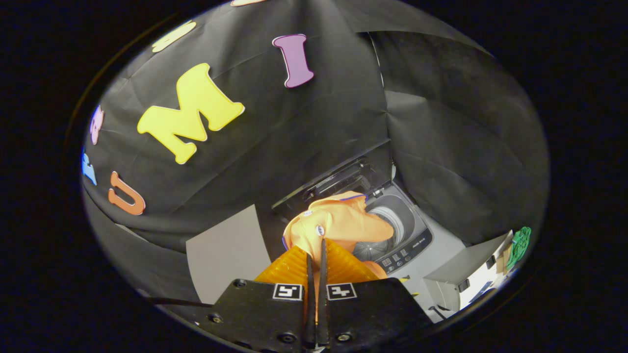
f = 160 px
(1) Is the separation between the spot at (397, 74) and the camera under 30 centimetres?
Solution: No
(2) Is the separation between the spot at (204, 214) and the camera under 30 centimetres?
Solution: No
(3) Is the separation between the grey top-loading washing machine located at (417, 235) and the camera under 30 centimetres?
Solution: No
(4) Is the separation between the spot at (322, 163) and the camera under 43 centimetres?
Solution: No
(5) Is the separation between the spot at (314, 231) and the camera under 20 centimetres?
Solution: Yes
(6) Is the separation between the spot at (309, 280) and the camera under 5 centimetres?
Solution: No
